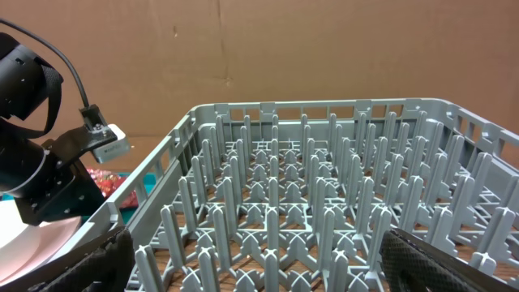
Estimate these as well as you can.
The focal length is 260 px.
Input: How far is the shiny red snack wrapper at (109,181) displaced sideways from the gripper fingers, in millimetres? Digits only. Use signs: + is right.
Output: -247
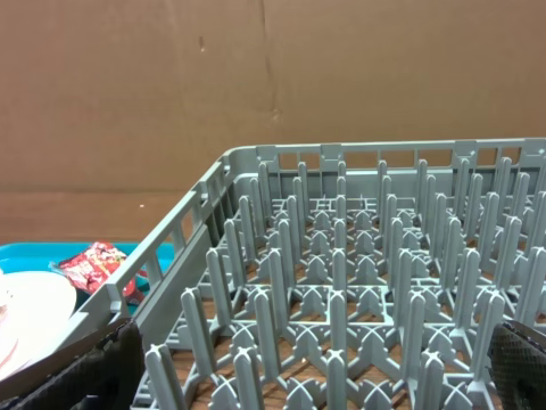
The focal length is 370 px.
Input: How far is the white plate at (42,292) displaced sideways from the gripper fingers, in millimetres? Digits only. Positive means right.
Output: -283
